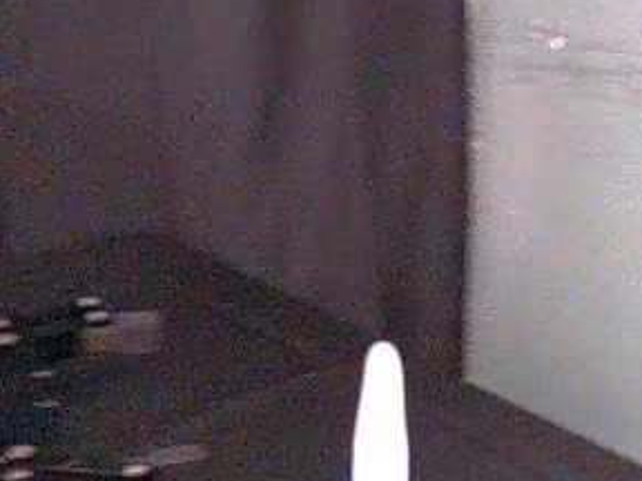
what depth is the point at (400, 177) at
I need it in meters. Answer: That's 0.908 meters.
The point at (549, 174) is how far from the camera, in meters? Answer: 0.863 meters from the camera.
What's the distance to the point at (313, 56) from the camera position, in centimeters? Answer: Approximately 86.1 centimeters.
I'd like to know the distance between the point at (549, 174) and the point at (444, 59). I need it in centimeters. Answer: I'd say 15.4 centimeters.
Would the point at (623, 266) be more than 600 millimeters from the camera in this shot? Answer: yes
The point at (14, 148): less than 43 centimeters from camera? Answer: no
